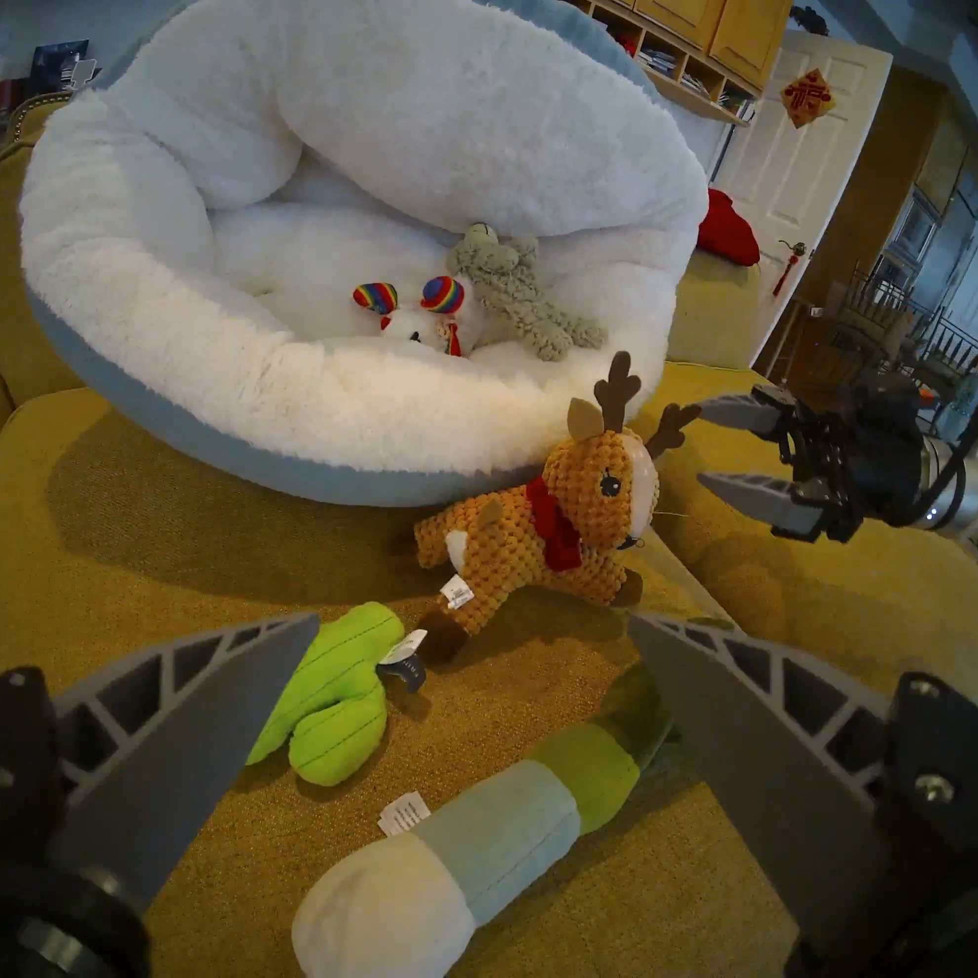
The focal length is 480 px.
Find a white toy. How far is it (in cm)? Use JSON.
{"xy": [427, 321], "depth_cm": 35.9}
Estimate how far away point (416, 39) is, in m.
0.233
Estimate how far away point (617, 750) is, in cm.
20.2
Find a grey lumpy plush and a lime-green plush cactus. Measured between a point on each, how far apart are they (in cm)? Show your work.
Grey lumpy plush: at (497, 266), depth ≈ 35.0 cm
Lime-green plush cactus: at (331, 708), depth ≈ 20.7 cm
Difference across the image ≈ 27.8 cm
Depth difference = 35.0 − 20.7 = 14.3 cm
Distance = √(difference across the image² + depth difference²) = √(27.8² + 14.3²) = 31.3 cm
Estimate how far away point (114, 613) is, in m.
0.244
